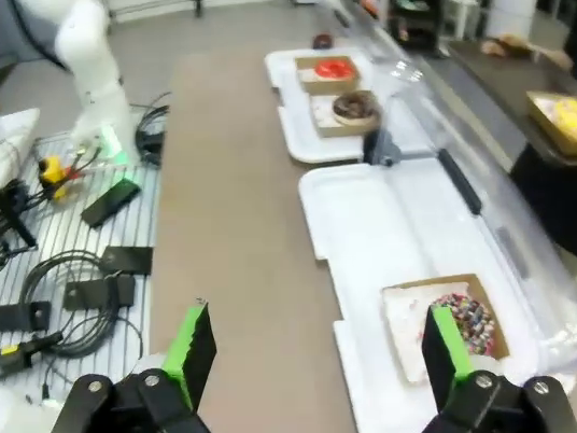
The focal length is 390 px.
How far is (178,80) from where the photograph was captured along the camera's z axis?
0.943 meters

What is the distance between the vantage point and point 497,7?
8.363 ft

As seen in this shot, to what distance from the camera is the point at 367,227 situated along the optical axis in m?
0.587

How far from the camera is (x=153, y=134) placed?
98.1 centimetres

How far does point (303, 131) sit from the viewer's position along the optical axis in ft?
2.457

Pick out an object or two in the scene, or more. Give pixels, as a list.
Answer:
- sprinkled donut (468,325)

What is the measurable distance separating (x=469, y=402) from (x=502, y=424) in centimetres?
1.6

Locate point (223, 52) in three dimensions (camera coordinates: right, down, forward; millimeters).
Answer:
(-189, -471, 1049)

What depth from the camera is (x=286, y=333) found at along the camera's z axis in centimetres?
48.4

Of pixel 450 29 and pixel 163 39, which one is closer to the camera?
pixel 450 29

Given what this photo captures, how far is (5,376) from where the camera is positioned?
550mm

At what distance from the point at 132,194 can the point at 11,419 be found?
62.7 cm

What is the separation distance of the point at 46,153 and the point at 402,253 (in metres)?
0.989

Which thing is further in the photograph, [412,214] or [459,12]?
[459,12]

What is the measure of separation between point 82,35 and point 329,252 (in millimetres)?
655

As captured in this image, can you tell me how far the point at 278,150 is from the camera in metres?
0.730

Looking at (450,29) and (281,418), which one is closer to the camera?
(281,418)

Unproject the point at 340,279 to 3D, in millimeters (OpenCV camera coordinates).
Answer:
(71, 86, 525)
